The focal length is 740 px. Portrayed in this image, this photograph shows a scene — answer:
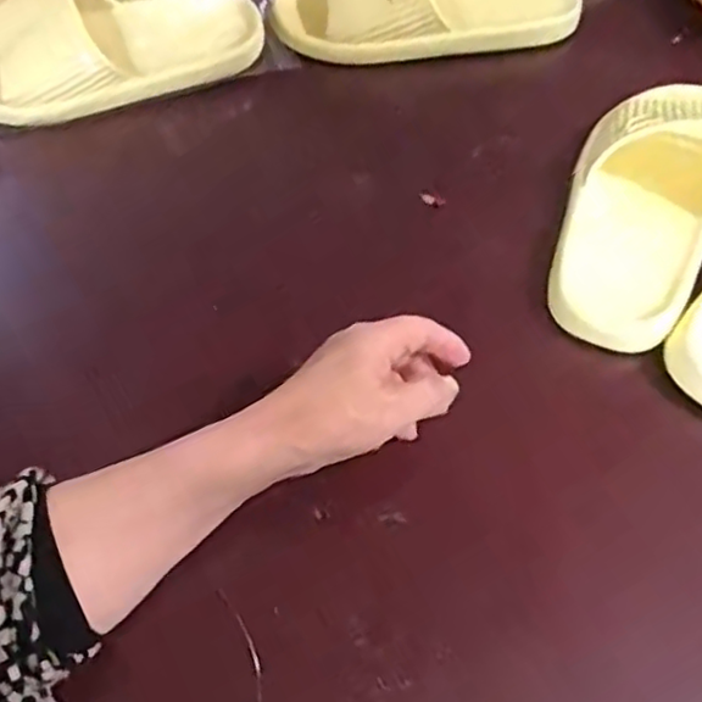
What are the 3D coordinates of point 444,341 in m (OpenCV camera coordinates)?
(0.051, -0.005, 0.431)

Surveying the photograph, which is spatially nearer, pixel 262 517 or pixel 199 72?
pixel 262 517

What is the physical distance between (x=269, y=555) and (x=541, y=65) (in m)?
0.49

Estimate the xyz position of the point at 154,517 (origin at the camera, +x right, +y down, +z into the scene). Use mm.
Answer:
(-99, 83, 361)

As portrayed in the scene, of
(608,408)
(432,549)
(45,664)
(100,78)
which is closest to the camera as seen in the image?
(45,664)

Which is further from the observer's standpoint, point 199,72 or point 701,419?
point 199,72

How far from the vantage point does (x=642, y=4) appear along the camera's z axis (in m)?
0.71

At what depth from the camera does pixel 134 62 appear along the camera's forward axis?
1.911 ft

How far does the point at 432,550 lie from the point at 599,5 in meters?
0.55

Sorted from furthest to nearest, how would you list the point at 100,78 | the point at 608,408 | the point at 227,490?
the point at 100,78, the point at 608,408, the point at 227,490

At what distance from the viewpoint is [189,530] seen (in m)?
0.38

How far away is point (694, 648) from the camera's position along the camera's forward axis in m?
0.41

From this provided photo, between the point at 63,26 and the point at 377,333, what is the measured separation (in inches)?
14.92

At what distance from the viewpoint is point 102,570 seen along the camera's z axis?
352mm

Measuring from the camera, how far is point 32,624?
0.32m

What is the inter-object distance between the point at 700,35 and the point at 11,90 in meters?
0.59

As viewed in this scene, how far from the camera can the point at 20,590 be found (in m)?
0.32

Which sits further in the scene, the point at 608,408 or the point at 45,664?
the point at 608,408

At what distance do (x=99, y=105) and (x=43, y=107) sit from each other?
46mm

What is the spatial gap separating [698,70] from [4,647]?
666mm

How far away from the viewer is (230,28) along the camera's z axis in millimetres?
611

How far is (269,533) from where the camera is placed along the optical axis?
17.13 inches

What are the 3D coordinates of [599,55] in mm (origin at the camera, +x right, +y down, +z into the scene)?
(211, -257, 672)
